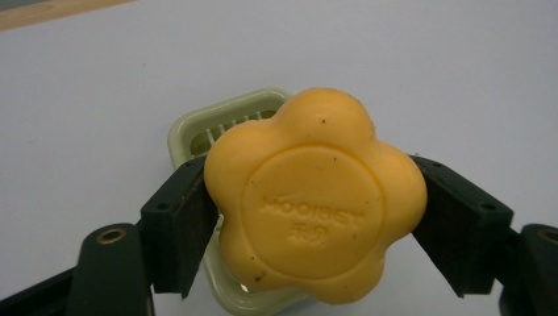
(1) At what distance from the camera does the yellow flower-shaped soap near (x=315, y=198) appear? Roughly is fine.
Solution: 7 cm
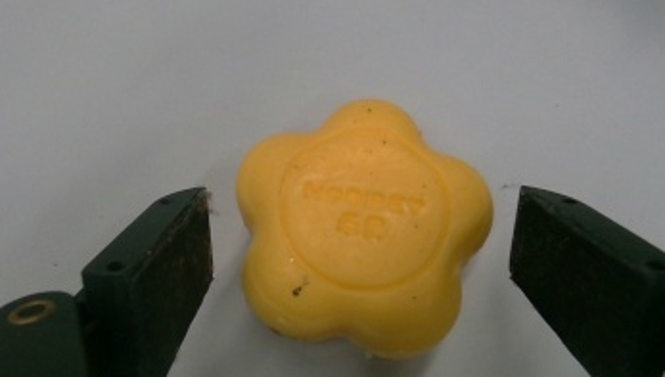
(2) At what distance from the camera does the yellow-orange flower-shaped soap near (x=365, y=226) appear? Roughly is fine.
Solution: 9 cm
